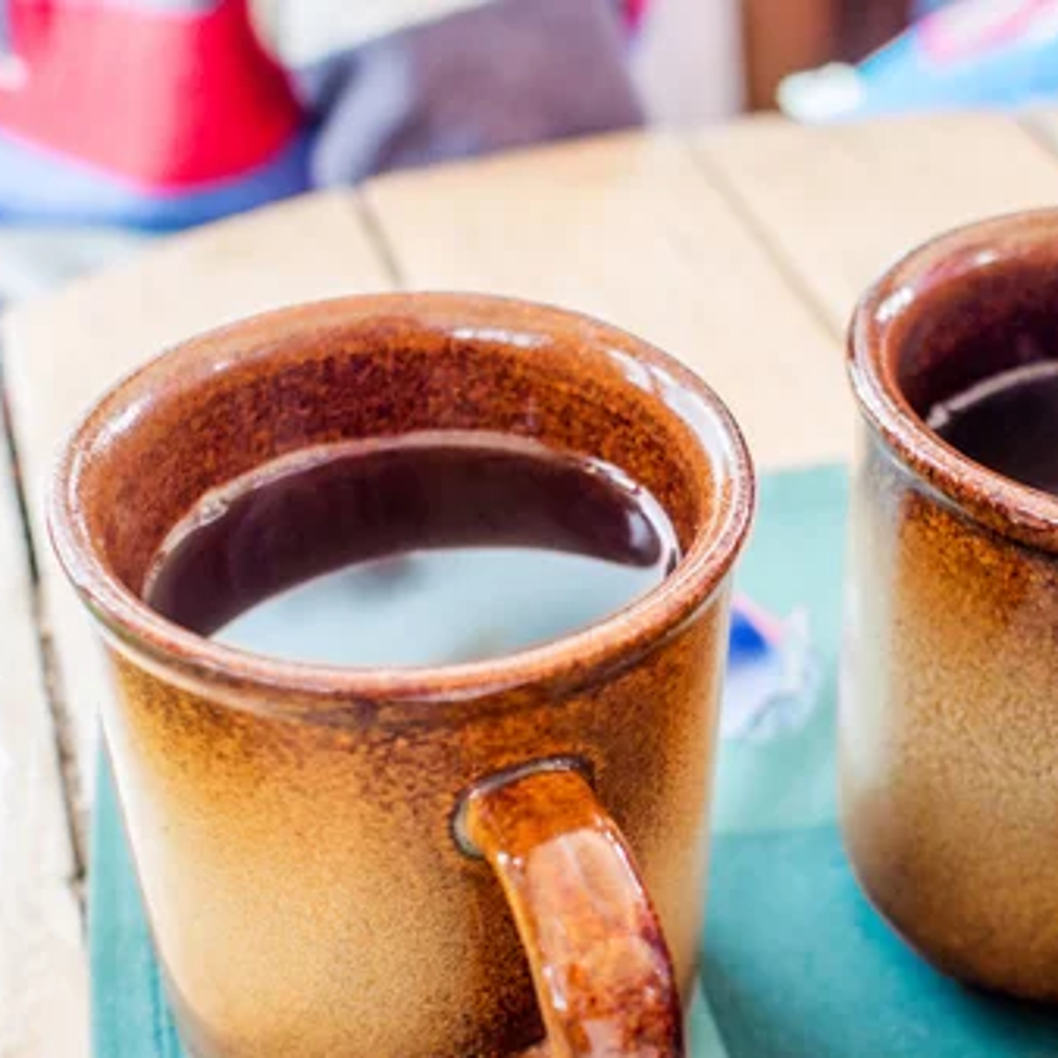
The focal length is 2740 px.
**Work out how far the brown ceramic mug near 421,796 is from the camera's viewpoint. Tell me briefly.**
The camera is 33.5 centimeters from the brown ceramic mug near 421,796.

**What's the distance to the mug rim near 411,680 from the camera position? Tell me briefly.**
About 32.3 centimeters.

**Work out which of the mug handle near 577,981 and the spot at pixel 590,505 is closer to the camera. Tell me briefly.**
The mug handle near 577,981 is nearer.

